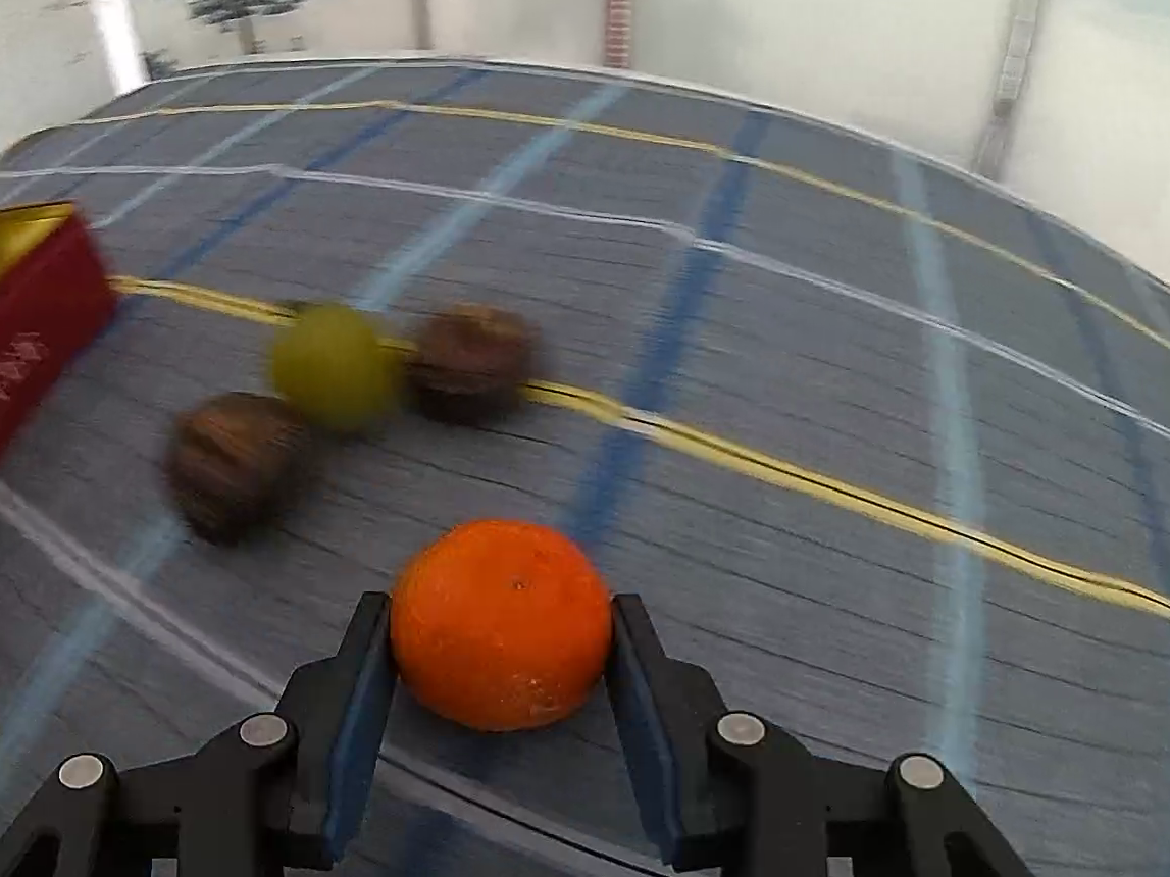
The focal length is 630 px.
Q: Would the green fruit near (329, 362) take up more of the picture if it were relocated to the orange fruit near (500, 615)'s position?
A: yes
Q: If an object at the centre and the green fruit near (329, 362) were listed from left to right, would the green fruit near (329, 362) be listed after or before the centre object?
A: before
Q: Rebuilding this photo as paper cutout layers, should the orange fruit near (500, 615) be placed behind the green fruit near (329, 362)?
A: no
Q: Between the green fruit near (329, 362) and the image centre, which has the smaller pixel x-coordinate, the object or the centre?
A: the object
